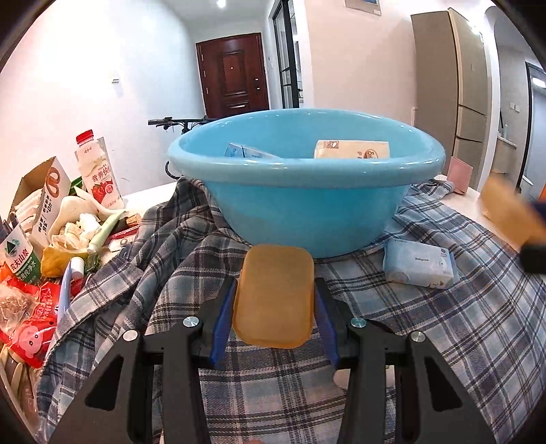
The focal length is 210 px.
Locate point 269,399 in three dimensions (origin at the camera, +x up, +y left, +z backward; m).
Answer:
(-0.114, 0.002, -0.105)

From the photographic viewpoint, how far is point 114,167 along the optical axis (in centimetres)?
87.8

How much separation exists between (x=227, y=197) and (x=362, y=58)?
1624mm

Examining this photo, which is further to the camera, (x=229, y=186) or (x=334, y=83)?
(x=334, y=83)

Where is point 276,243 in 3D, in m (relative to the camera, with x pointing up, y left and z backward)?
(-0.013, -0.004, -0.187)

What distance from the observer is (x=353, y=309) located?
157 millimetres

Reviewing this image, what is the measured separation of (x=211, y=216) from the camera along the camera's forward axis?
263mm

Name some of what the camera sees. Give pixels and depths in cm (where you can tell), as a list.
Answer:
- blue packet (245, 150): 18.4 cm
- blue plastic basin (306, 191)
- pink box (458, 174)
- milk bottle (98, 170): 28.0 cm
- tissue pack (351, 149): 17.7 cm
- plaid cloth (443, 325)

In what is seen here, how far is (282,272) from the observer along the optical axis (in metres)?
0.113

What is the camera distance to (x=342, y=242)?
179 millimetres

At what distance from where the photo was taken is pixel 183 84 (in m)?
2.012

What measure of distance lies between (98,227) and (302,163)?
333 millimetres

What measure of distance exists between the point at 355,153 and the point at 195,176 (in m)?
0.140

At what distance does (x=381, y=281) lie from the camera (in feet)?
0.576

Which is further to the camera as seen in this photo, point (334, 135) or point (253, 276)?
point (334, 135)

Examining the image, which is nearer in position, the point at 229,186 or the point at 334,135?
the point at 229,186

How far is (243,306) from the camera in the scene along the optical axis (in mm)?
101

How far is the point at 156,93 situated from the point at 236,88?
7.364ft
